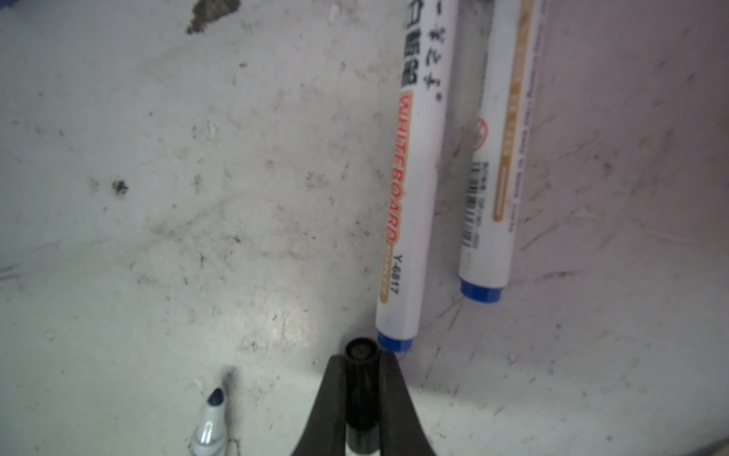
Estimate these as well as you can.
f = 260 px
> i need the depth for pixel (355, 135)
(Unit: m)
roughly 0.084 m
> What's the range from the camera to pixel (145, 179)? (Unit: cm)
roughly 9.2 cm
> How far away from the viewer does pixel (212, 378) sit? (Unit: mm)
roughly 104 mm
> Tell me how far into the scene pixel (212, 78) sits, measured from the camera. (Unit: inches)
roughly 3.3 in
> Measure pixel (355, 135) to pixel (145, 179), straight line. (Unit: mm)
roughly 78 mm
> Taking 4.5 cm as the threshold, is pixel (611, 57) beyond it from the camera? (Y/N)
Y
